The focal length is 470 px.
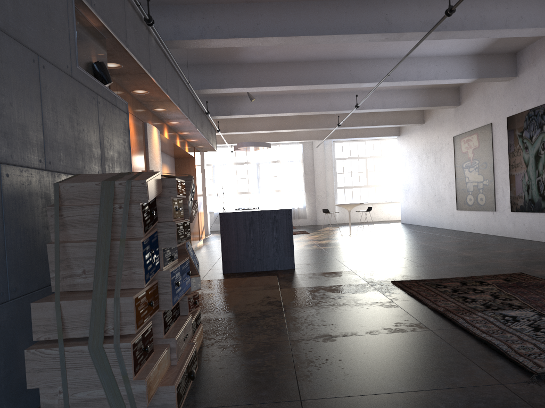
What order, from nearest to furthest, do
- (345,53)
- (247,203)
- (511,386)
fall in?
1. (511,386)
2. (345,53)
3. (247,203)

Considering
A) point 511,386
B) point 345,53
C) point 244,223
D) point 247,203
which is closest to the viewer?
point 511,386

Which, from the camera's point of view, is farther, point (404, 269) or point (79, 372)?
point (404, 269)

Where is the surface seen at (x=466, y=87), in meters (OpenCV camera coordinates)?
(4.60, -3.35, 12.48)

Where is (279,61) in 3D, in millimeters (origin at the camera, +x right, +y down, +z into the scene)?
(-268, -3139, 9689)

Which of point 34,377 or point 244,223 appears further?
point 244,223

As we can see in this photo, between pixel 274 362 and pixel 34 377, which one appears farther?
pixel 274 362

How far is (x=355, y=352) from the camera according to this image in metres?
3.23

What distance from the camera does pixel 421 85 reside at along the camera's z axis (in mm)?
12478

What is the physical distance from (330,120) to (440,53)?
6.16 m

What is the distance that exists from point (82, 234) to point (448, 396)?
6.77 feet

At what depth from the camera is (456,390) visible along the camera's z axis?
2.52m

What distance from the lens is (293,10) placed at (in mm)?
6830

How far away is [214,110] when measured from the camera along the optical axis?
12521 millimetres

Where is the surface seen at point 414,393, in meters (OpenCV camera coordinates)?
(0.65, 0.95, 2.51)

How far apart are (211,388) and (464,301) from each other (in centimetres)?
277

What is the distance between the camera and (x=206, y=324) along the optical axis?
422 centimetres

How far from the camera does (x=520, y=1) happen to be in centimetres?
703

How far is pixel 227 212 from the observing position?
7.45m

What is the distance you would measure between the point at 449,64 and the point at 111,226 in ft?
30.4

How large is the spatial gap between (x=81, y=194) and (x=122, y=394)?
100cm

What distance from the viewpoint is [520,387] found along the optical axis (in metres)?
2.52

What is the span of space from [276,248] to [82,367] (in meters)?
5.40
